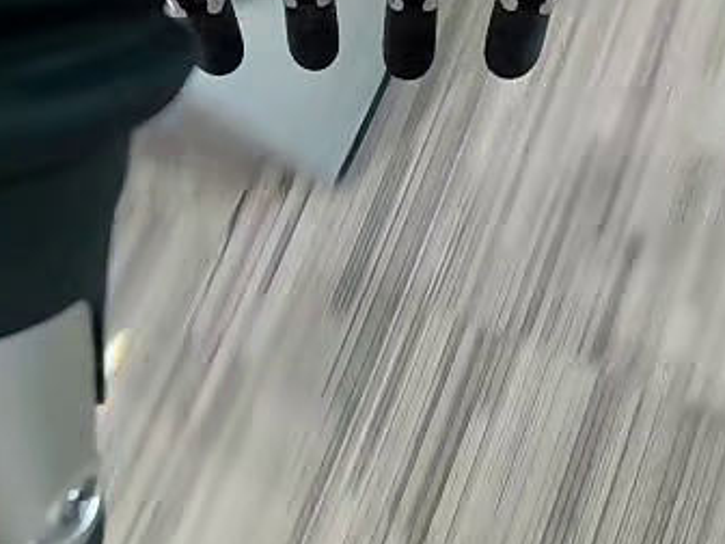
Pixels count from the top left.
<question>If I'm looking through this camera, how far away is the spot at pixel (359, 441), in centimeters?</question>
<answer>80.9 centimeters.</answer>
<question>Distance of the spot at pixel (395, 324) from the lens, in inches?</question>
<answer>About 32.4 inches from the camera.</answer>
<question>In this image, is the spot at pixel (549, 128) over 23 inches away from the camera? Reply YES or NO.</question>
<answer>YES.</answer>
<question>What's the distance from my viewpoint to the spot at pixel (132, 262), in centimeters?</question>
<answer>113.1 centimeters from the camera.</answer>
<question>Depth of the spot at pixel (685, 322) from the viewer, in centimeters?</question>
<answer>Close to 64.1 centimeters.</answer>
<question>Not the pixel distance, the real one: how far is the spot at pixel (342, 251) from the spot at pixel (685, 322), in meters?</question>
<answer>Approximately 0.420 meters.</answer>
